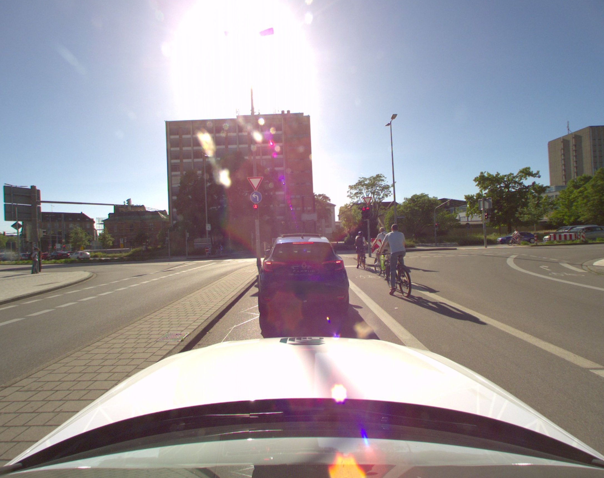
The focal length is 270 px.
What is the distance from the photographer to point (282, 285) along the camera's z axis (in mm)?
4931

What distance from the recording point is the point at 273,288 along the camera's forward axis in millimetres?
5004

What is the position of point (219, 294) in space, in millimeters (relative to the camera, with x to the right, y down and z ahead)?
(-2075, 1359, 6714)

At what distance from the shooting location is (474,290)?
7290 millimetres

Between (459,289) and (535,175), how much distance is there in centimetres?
5057

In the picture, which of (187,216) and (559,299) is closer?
(559,299)

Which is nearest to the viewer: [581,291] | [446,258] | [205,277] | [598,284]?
[581,291]

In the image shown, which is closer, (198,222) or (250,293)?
(250,293)

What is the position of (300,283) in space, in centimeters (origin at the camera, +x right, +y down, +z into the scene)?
(-4, 82, 501)

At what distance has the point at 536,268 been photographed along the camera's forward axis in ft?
36.0

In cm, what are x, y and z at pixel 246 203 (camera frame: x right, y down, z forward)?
(-1068, -660, 5073)

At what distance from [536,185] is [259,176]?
49.6 metres

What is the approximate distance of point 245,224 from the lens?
51.2 metres

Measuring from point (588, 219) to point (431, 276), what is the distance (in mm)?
59359

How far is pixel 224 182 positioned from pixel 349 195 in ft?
106

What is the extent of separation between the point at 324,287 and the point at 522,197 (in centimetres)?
5213

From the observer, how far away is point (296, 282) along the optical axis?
509 centimetres

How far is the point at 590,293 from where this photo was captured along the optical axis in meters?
6.72

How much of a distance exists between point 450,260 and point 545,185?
40724 mm

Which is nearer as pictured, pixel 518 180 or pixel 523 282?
pixel 523 282

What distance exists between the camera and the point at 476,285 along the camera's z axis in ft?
26.0

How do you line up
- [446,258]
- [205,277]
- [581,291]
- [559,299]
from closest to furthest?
[559,299], [581,291], [205,277], [446,258]

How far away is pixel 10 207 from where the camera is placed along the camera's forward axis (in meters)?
18.1
